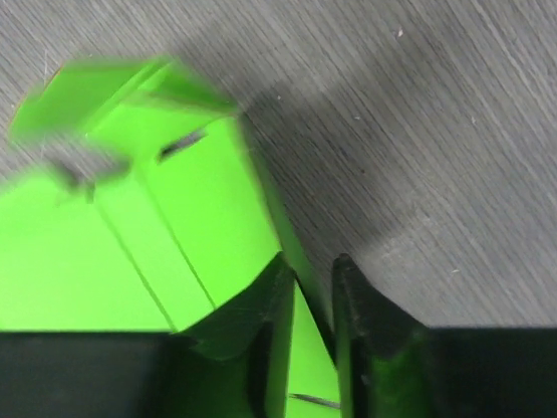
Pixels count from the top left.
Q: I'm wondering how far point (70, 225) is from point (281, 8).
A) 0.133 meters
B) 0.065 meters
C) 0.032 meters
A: A)
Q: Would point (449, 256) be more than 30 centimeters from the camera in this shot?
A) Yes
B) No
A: B)
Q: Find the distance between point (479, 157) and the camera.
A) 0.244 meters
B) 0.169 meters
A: B)
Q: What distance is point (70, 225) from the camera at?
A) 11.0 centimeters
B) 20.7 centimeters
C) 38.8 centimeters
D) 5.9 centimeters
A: B)
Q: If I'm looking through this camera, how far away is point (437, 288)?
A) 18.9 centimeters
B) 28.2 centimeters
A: A)
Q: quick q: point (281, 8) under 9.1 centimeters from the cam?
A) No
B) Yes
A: A)
